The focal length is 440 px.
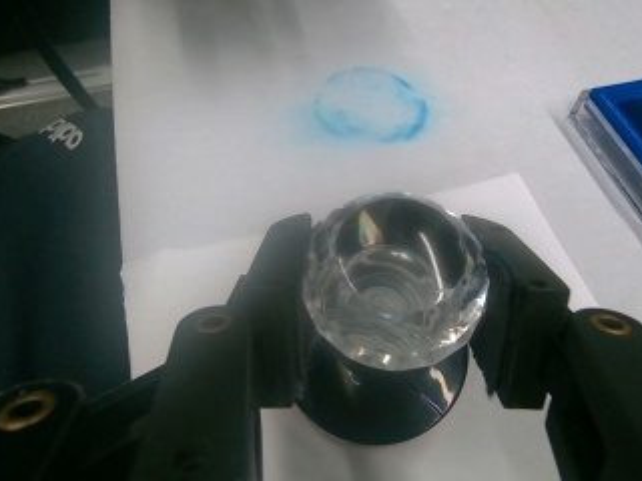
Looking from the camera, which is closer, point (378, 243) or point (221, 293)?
point (378, 243)

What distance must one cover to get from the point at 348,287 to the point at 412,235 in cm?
1.7

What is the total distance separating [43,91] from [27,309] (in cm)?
120.2

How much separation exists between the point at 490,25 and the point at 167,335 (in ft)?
0.675

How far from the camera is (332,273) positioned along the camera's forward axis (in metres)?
0.082

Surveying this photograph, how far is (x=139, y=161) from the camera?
0.575ft

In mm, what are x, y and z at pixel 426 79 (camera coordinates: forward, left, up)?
(195, -48, 73)

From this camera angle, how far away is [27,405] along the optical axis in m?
0.059

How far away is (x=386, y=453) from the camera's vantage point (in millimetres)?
120

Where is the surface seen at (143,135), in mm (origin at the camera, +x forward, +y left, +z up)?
(182, 72, 43)

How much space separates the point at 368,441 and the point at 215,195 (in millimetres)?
107

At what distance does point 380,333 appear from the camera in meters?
0.076

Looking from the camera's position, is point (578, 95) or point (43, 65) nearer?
point (578, 95)

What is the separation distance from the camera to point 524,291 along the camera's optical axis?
7.2cm

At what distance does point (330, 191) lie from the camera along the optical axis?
0.165 metres

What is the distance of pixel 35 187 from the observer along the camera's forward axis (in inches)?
8.79

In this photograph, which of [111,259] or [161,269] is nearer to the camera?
[161,269]

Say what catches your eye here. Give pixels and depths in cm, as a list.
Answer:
- crystal-knobbed stamp [394, 275]: 8.2 cm
